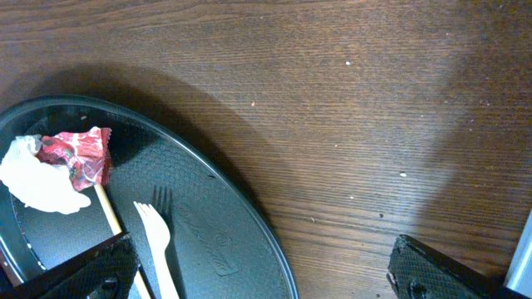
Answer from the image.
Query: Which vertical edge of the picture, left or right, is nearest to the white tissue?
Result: Left
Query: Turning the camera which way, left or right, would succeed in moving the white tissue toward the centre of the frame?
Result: Left
